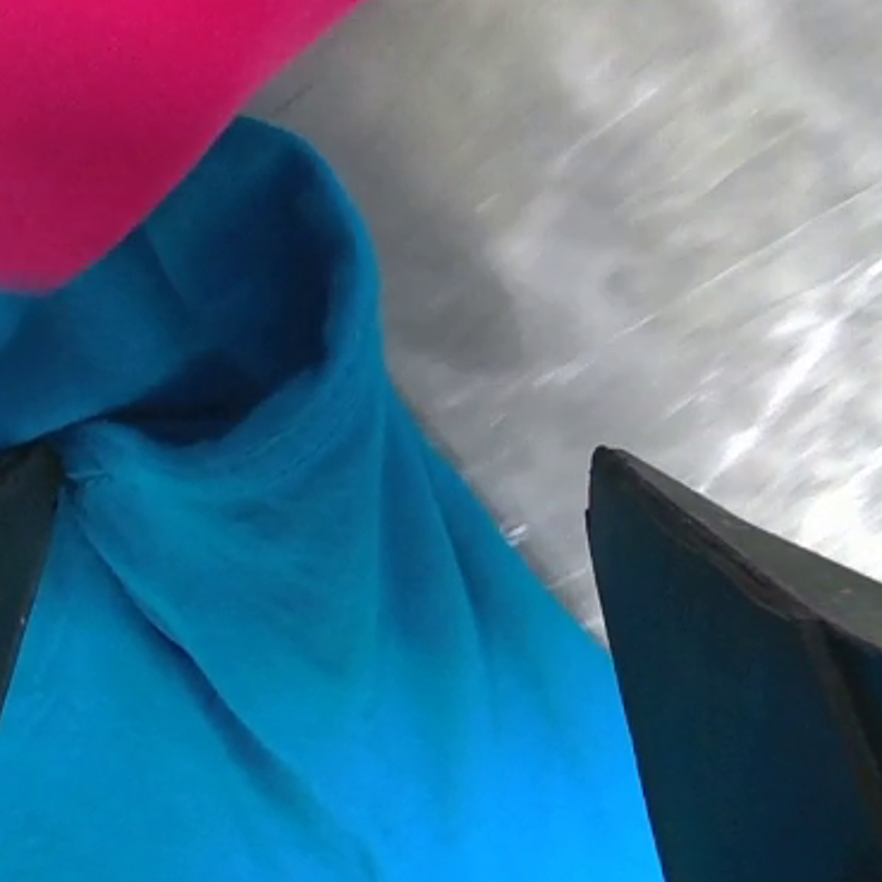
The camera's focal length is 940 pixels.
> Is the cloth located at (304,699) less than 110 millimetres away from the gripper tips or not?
Yes
